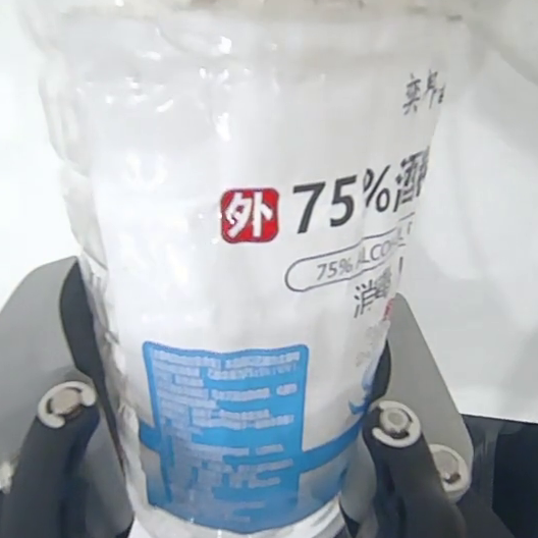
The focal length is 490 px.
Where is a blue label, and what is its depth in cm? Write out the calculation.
Location: (225, 434)
Edge pixels: (140, 436), (351, 440)
Size in pixels = √((351 − 140)² + (440 − 436)²) = 211 px
Real size ≈ 4.0 cm
Depth = focal length × real size ÷ size in pixels = 490 × 4.0 ÷ 211 = 9.3 cm
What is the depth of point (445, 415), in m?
0.10
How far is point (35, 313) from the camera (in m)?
0.11
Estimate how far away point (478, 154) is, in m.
0.14
